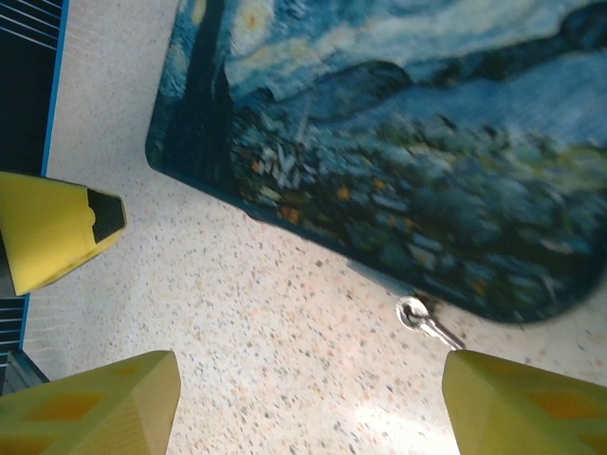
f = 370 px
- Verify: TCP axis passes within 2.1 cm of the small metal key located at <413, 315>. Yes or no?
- no
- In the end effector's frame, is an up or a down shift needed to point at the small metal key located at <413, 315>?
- down
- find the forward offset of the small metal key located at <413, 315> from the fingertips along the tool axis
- 5.5 cm
